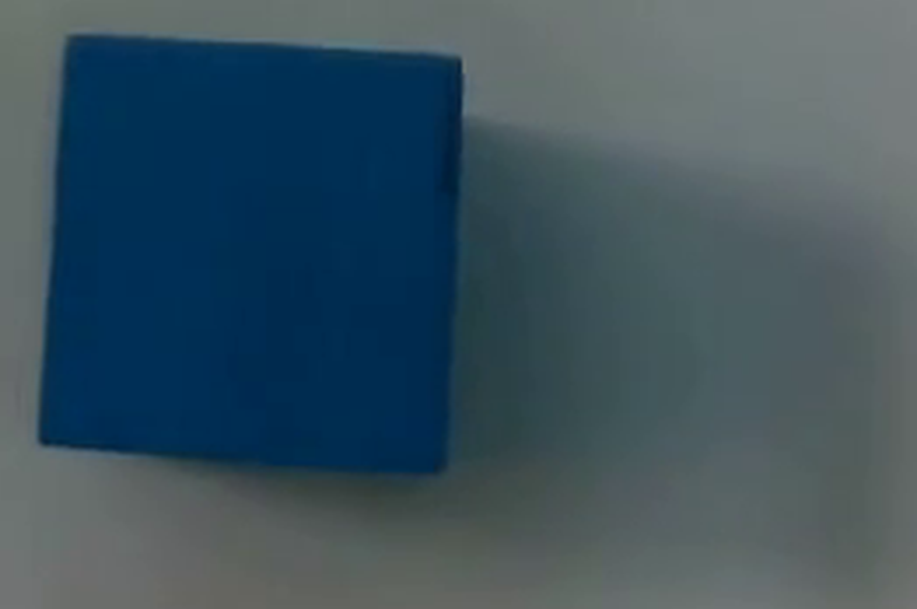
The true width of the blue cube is 49 mm.
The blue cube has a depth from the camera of 256 mm.
